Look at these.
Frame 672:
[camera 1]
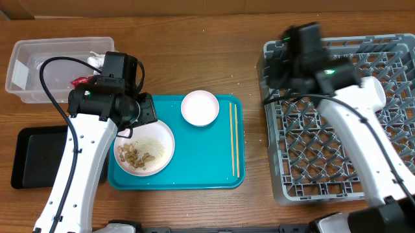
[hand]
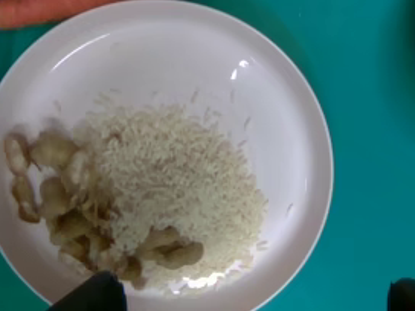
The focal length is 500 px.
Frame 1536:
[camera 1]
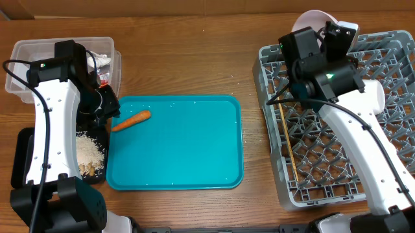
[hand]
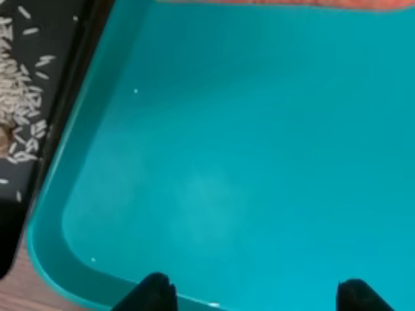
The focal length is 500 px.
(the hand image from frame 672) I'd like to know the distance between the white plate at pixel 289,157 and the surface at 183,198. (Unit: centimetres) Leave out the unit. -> 6.2
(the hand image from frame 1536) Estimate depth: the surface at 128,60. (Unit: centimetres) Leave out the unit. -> 23.9
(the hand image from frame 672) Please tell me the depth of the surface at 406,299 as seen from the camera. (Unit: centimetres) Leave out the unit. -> 8.3
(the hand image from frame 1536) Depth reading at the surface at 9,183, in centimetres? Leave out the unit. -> 27.2
